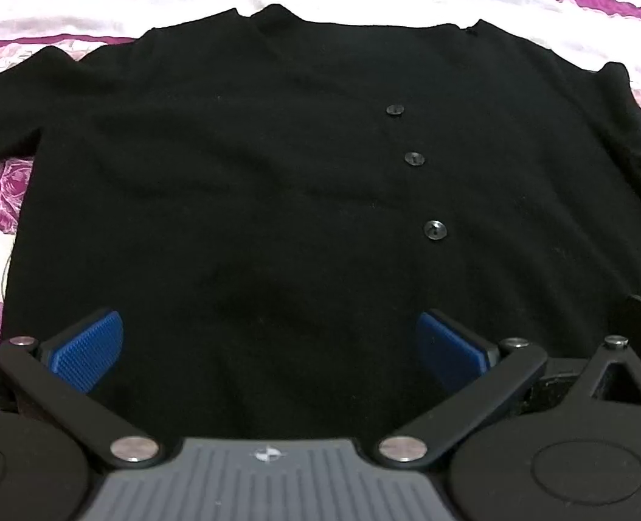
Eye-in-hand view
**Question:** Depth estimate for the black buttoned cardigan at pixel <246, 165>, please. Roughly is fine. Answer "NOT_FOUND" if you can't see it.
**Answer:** Around 246 mm.

